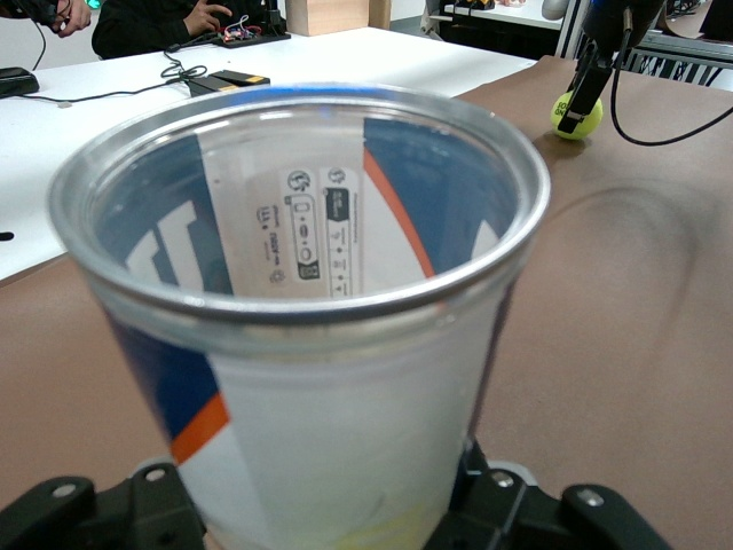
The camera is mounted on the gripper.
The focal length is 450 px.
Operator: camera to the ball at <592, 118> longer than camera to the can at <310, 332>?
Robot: Yes.
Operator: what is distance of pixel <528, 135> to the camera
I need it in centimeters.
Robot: 67.2 centimeters.
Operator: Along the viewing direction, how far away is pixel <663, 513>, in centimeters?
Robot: 23.6 centimeters.
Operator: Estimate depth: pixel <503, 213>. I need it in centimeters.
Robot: 10.9 centimeters.
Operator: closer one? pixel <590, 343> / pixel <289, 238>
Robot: Pixel <289, 238>.
